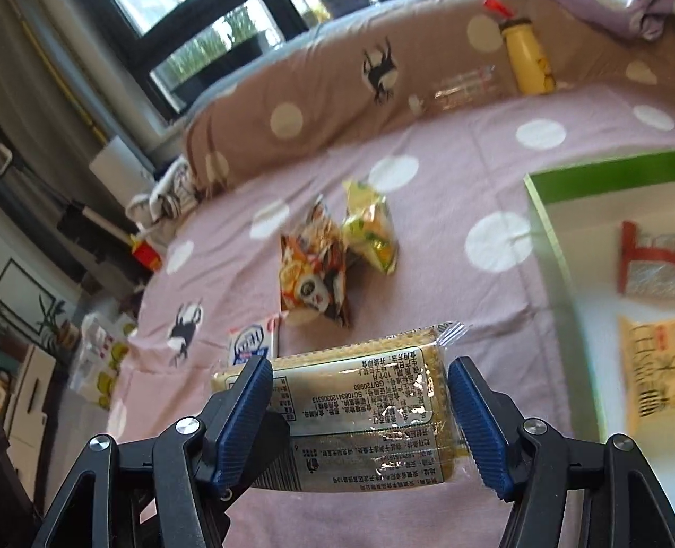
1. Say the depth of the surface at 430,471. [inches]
~3.9 in.
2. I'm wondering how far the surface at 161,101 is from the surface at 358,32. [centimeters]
~108.8 cm.
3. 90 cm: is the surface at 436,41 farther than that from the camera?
No.
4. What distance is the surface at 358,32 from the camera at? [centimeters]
~47.0 cm.
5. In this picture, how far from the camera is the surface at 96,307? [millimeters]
~1769 mm.
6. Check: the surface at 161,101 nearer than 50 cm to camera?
No.
